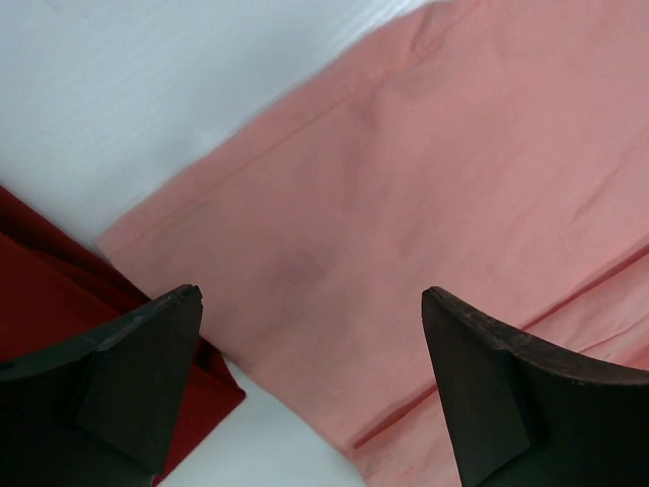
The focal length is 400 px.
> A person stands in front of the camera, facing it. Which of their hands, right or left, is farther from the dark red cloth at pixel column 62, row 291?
left
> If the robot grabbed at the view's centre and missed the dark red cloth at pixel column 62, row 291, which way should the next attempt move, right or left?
left
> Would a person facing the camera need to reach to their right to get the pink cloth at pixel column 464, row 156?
no
